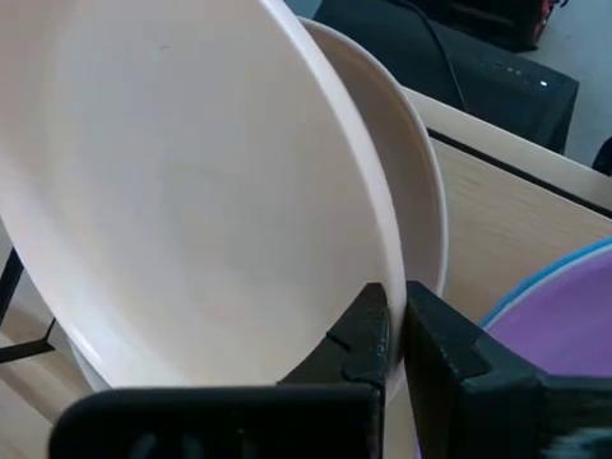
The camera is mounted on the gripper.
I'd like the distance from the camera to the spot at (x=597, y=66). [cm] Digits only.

95.1

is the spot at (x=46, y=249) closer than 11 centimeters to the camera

No

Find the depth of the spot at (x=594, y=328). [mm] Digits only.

126

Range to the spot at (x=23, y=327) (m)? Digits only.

0.478

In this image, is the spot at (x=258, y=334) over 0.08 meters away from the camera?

Yes

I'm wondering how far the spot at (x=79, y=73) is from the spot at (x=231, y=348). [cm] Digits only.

11.3

